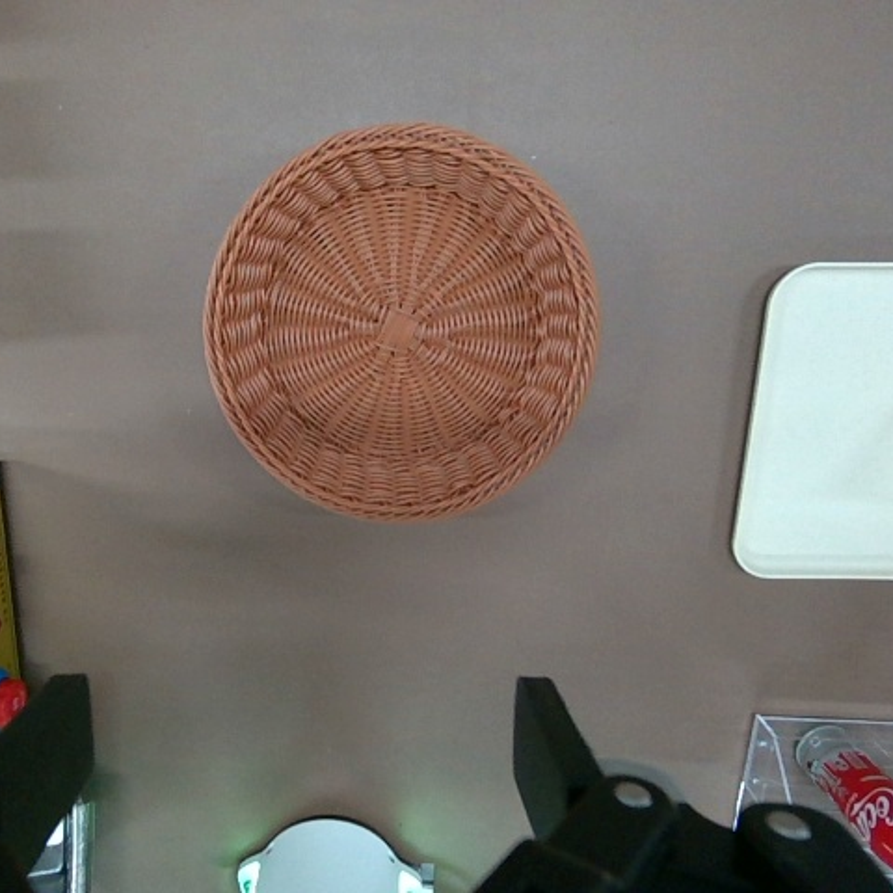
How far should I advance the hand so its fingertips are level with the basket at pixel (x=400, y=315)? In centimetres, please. 43.0 cm
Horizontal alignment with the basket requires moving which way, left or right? Right
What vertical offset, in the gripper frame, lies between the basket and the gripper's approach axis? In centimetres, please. 9.4 cm up
